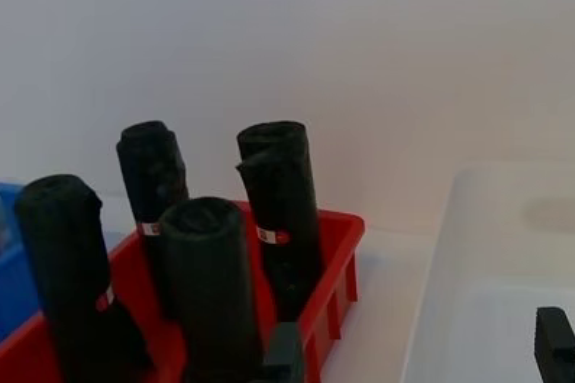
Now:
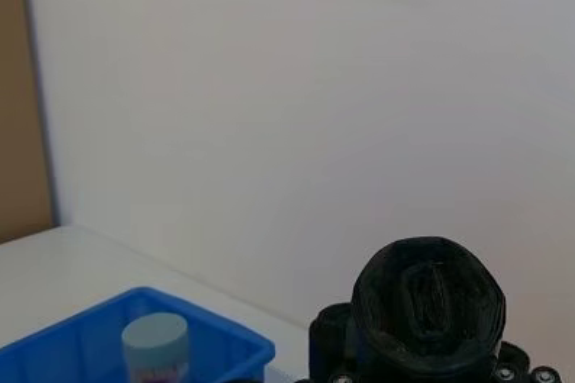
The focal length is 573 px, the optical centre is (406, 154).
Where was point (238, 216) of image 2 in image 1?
[33, 104]
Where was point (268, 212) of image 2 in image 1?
[65, 92]
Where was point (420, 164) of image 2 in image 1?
[202, 12]
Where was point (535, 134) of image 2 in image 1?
out of view
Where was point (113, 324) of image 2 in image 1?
out of view
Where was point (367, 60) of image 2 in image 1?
out of view
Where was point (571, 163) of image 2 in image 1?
out of view
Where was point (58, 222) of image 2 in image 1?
out of view
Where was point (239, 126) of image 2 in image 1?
[11, 9]
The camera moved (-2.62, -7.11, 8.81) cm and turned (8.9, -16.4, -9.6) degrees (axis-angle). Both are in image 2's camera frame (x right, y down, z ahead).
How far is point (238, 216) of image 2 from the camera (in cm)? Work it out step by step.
Match in image 1: (33, 104)
Lens distortion: small
Without the rotation = (33, 104) rotated by (-8.9, 16.4, 9.6) degrees = (240, 153)
Disparity in y = 153 - 216 = -63 px
Pixels from centre = 153 - 154 = -1 px
Depth = (focal length * move down - pixels from centre * move ahead) / disparity = (573 * (-7.11) - (-1) * 8.81) / (-63) = (-4074.03 - (-8.81)) / (-63) = -4065.22 / (-63) = 64.5 cm
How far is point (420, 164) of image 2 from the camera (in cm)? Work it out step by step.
Match in image 1: (202, 12)
Lens distortion: small
Without the rotation = (202, 12) rotated by (-8.9, 16.4, 9.6) degrees = (394, 92)
Disparity in y = 92 - 164 = -72 px
Pixels from centre = 92 - 154 = -62 px
Depth = (focal length * move down - pixels from centre * move ahead) / disparity = (573 * (-7.11) - (-62) * 8.81) / (-72) = (-4074.03 - (-546.22)) / (-72) = -3527.81 / (-72) = 49.0 cm
